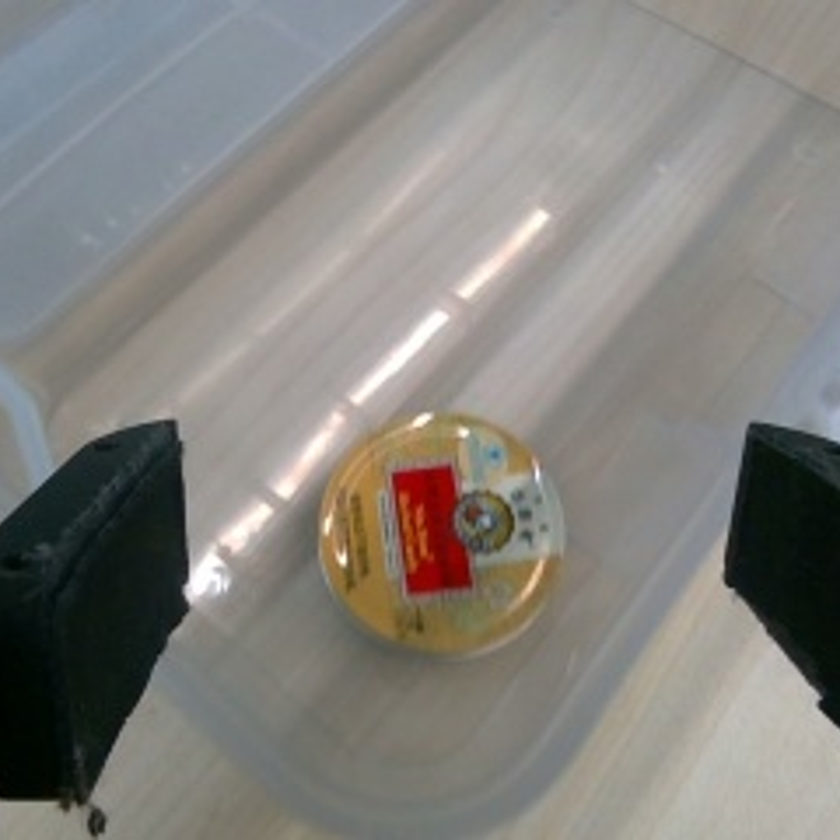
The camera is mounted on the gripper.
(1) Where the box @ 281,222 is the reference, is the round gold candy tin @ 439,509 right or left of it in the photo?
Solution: right
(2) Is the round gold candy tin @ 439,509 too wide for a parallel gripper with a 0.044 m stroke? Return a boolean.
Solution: true
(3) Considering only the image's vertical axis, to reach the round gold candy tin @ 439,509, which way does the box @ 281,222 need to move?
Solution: down
